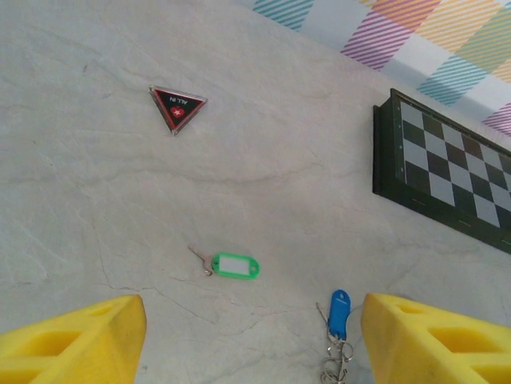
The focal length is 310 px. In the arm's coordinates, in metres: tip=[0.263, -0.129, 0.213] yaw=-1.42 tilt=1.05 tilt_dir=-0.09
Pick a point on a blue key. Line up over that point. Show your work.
Blue key: pixel (341, 303)
Going straight down, the gripper lands at: (155, 356)
Offset right in the picture ≈ 0.180 m
Offset up in the picture ≈ 0.053 m
Picture right, in the arm's axes = (cos(yaw), sin(yaw)) = (cos(-1.42), sin(-1.42)) = (0.150, -0.989)
Picture up, in the arm's axes = (-sin(yaw), cos(yaw)) = (0.989, 0.150)
Move = offset right * picture right + offset up * picture up = 0.180 * (0.150, -0.989) + 0.053 * (0.989, 0.150) = (0.079, -0.170) m
Target = tip + move = (0.263, -0.129) + (0.079, -0.170) = (0.342, -0.299) m
Length of the move = sqrt(0.079^2 + (-0.170)^2) = 0.187 m
Already lined up (within 0.02 m)? 0.187 >= 0.02, so no
